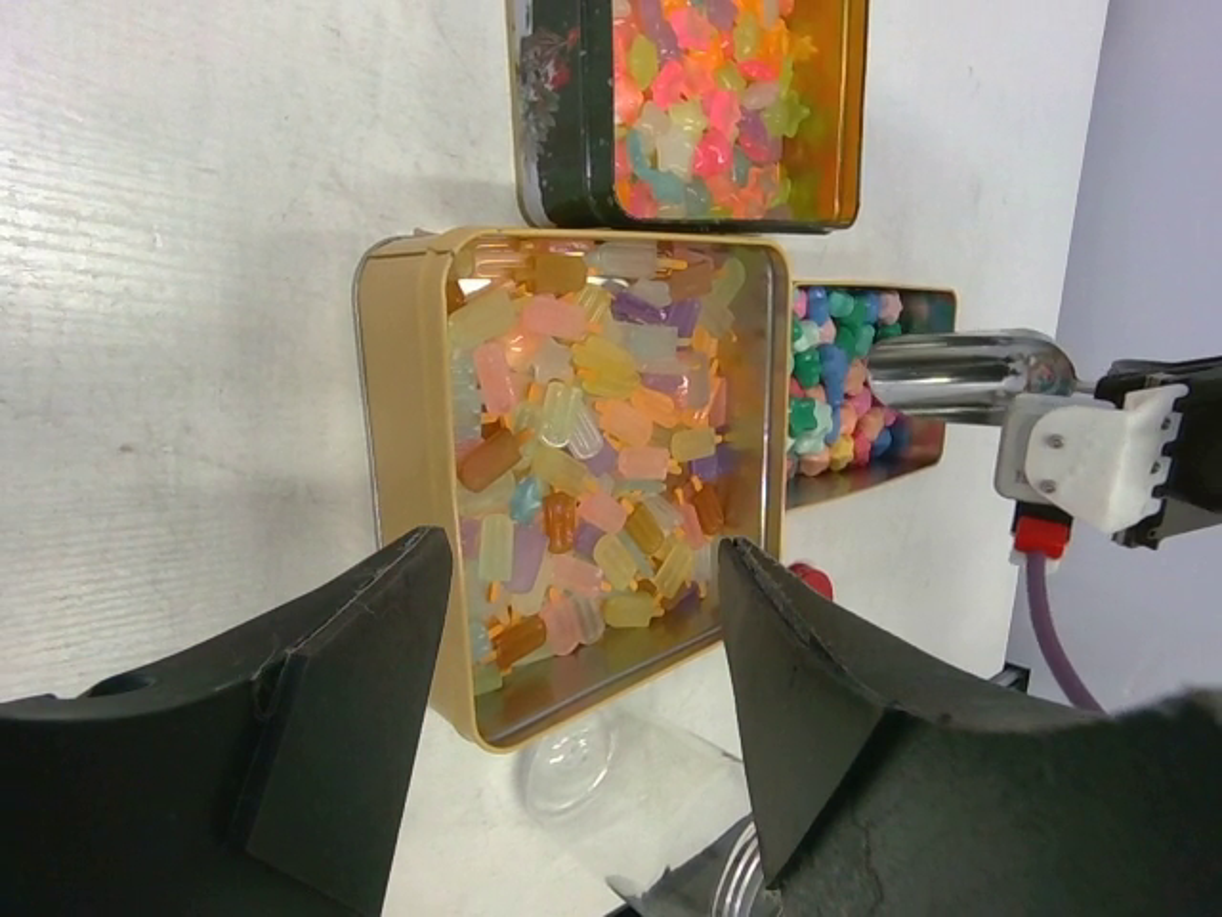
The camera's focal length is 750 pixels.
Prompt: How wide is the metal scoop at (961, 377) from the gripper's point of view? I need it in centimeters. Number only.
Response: 5.3

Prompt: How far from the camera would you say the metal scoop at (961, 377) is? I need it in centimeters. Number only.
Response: 44.3

